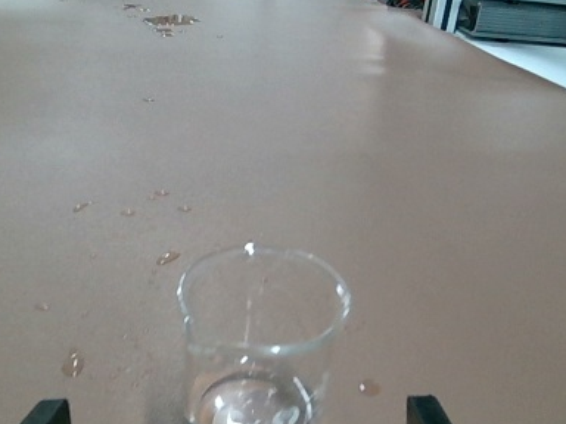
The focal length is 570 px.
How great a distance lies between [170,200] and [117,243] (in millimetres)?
53

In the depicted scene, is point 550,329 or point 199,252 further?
point 199,252

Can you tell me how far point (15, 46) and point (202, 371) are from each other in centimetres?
52.7

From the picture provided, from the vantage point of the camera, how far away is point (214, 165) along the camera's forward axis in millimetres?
384

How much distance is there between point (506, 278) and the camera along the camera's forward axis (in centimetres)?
29.4

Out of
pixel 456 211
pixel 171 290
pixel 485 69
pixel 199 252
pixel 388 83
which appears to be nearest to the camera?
pixel 171 290

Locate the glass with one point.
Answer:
(261,364)

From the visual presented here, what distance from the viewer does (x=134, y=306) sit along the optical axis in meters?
0.249

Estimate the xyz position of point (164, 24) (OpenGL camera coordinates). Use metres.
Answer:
(-0.162, 0.257, -0.771)

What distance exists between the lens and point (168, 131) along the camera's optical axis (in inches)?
16.83

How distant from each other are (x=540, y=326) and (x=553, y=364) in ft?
0.081

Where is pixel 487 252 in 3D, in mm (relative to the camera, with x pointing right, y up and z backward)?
(113, -22, -316)

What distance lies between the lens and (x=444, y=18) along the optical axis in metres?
0.844

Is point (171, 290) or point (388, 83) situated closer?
point (171, 290)

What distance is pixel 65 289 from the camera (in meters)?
0.255

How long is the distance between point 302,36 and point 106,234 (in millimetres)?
550

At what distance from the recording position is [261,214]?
33.0cm

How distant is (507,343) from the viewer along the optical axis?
0.249 metres
